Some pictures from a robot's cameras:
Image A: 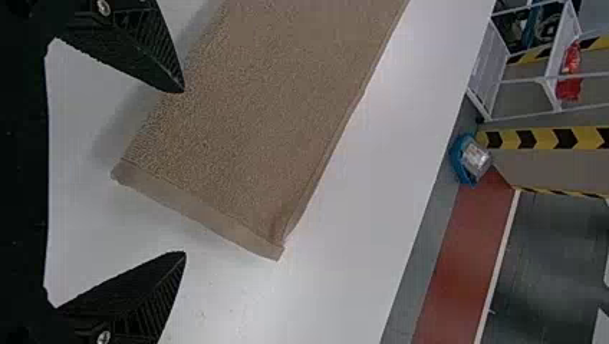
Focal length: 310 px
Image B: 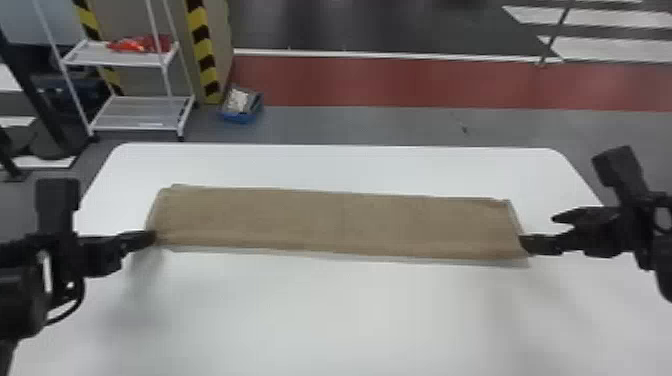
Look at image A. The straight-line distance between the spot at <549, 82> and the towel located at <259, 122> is 1.89 meters.
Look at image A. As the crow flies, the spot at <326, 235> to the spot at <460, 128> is 1.97 meters.
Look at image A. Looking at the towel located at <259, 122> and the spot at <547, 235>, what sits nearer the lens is the towel located at <259, 122>.
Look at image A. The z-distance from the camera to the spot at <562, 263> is 3.54 meters.
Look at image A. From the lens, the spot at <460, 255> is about 2.16 meters away.
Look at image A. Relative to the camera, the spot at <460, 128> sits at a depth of 2.03 meters.
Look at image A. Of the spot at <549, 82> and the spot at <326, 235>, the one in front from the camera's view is the spot at <326, 235>.
